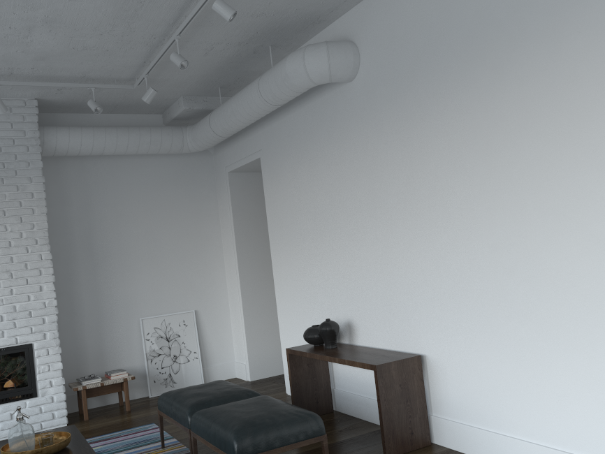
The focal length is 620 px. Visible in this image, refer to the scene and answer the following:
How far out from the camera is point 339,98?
16.4 ft

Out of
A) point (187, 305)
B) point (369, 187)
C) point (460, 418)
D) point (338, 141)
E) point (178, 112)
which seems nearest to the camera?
point (460, 418)

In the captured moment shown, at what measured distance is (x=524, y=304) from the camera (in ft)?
11.3

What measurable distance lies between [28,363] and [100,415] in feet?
2.99

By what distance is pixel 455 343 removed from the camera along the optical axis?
13.1 feet

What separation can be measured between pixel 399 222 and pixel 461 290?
740 millimetres

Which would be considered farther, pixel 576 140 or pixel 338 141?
pixel 338 141

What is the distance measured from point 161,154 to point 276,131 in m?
1.90

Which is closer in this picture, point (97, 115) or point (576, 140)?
point (576, 140)

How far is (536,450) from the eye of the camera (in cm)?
344

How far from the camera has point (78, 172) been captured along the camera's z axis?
6.89 metres

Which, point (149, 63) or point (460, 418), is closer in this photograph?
point (460, 418)

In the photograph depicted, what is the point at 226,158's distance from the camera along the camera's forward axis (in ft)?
23.8

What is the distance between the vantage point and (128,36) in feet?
15.9

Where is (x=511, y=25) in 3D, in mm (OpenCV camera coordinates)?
(1151, -1109, 3381)

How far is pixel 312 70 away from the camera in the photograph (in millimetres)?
4680

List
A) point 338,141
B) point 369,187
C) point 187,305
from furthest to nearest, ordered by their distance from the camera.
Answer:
point 187,305
point 338,141
point 369,187

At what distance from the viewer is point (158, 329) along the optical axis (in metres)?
7.10

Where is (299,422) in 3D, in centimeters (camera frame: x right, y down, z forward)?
(-2, 115, 364)

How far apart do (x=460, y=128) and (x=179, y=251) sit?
4.38 m

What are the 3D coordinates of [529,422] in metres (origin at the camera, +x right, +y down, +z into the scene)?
(1.30, 1.11, 3.49)

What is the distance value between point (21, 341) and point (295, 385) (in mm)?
2707

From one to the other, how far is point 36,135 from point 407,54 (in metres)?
3.88
